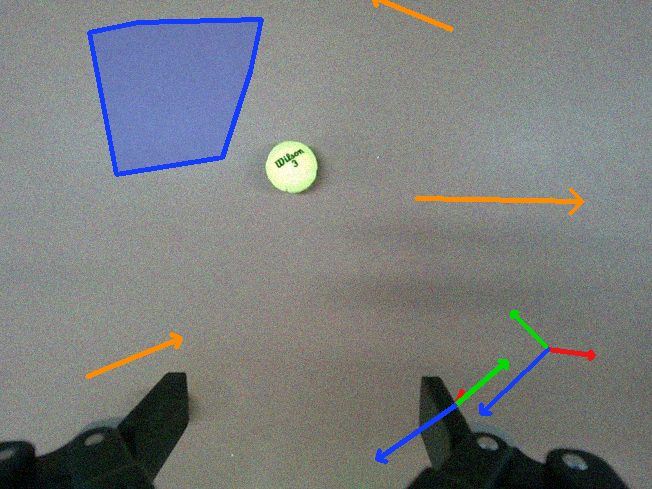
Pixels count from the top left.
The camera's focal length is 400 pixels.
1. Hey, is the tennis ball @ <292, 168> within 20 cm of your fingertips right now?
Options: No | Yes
No
